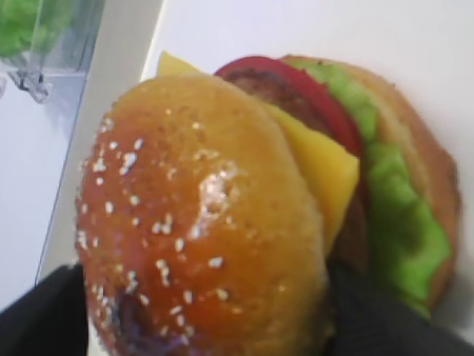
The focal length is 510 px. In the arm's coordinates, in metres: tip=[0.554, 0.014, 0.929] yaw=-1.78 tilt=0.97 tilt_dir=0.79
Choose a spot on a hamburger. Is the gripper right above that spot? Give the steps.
Hamburger: at (205, 257)
Spot straight below the gripper: (200, 319)
Error right in the picture ≈ 0.024 m
Error up in the picture ≈ 0.015 m
Picture right, in the arm's axes = (cos(yaw), sin(yaw)) = (cos(-1.78), sin(-1.78)) = (-0.208, -0.978)
Picture up, in the arm's axes = (-sin(yaw), cos(yaw)) = (0.978, -0.208)
Move = error right · picture right + error up · picture up = 0.024 · (-0.208, -0.978) + 0.015 · (0.978, -0.208) = (0.010, -0.027) m
Goal = tip + move = (0.554, 0.014) + (0.010, -0.027) = (0.564, -0.013) m
Length of the move = √(0.010² + (-0.027)²) = 0.029 m
Lined up (within 0.02 m)? 0.029 ≥ 0.02, so no
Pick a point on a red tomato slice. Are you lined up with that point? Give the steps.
Red tomato slice: at (300, 89)
Spot straight below the gripper: (200, 319)
Error right in the picture ≈ 0.015 m
Error up in the picture ≈ 0.056 m
Picture right, in the arm's axes = (cos(yaw), sin(yaw)) = (cos(-1.78), sin(-1.78)) = (-0.208, -0.978)
Picture up, in the arm's axes = (-sin(yaw), cos(yaw)) = (0.978, -0.208)
Move = error right · picture right + error up · picture up = 0.015 · (-0.208, -0.978) + 0.056 · (0.978, -0.208) = (0.052, -0.026) m
Goal = tip + move = (0.554, 0.014) + (0.052, -0.026) = (0.606, -0.012) m
Length of the move = √(0.052² + (-0.026)²) = 0.058 m
Lined up (within 0.02 m)? 0.058 ≥ 0.02, so no
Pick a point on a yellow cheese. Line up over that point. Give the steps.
Yellow cheese: at (321, 173)
Spot straight below the gripper: (200, 319)
Error right in the picture ≈ 0.030 m
Error up in the picture ≈ 0.032 m
Picture right, in the arm's axes = (cos(yaw), sin(yaw)) = (cos(-1.78), sin(-1.78)) = (-0.208, -0.978)
Picture up, in the arm's axes = (-sin(yaw), cos(yaw)) = (0.978, -0.208)
Move = error right · picture right + error up · picture up = 0.030 · (-0.208, -0.978) + 0.032 · (0.978, -0.208) = (0.025, -0.036) m
Goal = tip + move = (0.554, 0.014) + (0.025, -0.036) = (0.579, -0.022) m
Length of the move = √(0.025² + (-0.036)²) = 0.044 m
Lined up already (within 0.02 m)? 0.044 ≥ 0.02, so no
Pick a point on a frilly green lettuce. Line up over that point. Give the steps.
Frilly green lettuce: at (406, 236)
Spot straight below the gripper: (200, 319)
Error right in the picture ≈ 0.028 m
Error up in the picture ≈ 0.019 m
Picture right, in the arm's axes = (cos(yaw), sin(yaw)) = (cos(-1.78), sin(-1.78)) = (-0.208, -0.978)
Picture up, in the arm's axes = (-sin(yaw), cos(yaw)) = (0.978, -0.208)
Move = error right · picture right + error up · picture up = 0.028 · (-0.208, -0.978) + 0.019 · (0.978, -0.208) = (0.013, -0.031) m
Goal = tip + move = (0.554, 0.014) + (0.013, -0.031) = (0.567, -0.017) m
Length of the move = √(0.013² + (-0.031)²) = 0.034 m
Lined up already (within 0.02 m)? 0.034 ≥ 0.02, so no
